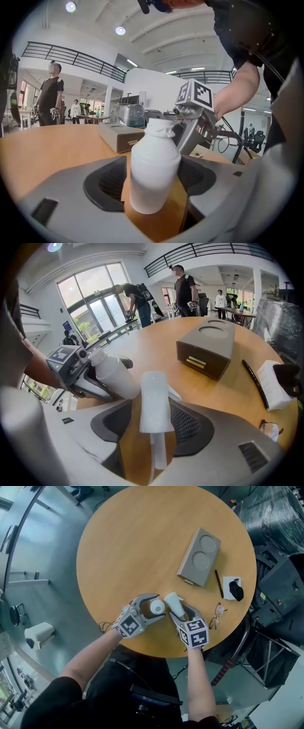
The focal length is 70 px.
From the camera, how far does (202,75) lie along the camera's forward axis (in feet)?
12.859

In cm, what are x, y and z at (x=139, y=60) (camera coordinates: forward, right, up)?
(586.4, -121.1, 590.3)

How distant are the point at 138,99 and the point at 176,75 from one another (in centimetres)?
397.4

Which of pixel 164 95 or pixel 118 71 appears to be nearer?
pixel 164 95

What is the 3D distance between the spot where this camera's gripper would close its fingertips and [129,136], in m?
0.229

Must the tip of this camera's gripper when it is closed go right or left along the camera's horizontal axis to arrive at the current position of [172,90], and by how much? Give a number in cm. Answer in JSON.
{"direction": "right", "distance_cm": 95.3}

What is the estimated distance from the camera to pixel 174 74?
16.715ft

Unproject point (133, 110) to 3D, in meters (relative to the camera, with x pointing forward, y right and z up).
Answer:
(1.610, -0.423, 0.206)

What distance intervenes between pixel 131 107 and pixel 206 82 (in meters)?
5.309

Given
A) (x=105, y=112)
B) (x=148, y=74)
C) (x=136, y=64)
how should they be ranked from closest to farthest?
(x=148, y=74) → (x=105, y=112) → (x=136, y=64)

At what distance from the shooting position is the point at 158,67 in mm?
7685

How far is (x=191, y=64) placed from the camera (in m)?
6.036

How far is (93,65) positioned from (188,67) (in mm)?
8769

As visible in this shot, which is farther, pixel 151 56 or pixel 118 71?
pixel 151 56

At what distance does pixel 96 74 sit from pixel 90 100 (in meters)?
5.695

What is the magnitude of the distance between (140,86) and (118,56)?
427.0 centimetres

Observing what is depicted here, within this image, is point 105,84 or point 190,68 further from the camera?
point 190,68

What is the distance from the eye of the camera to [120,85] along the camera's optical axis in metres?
5.070

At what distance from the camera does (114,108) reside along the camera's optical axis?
5.770 ft

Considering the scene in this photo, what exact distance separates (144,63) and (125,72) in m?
2.593

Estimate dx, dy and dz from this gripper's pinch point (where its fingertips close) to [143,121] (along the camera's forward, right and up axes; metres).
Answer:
(1.687, -0.221, 0.014)

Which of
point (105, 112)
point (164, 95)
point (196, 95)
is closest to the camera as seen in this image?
point (196, 95)

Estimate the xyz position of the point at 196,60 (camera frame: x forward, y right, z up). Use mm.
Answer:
(5211, 4533, 5950)

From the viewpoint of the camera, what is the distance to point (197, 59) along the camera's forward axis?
5.059 meters

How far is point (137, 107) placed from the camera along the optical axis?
169.2cm

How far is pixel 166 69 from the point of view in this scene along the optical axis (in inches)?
306.80
